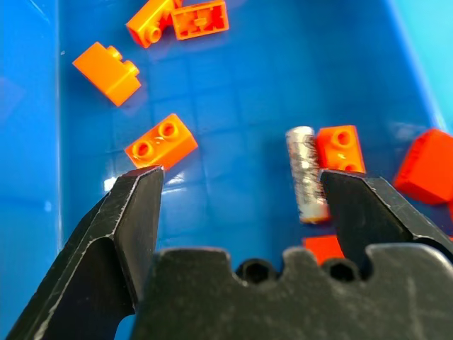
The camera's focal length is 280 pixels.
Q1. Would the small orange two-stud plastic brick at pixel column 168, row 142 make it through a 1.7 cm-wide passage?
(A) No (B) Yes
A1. A

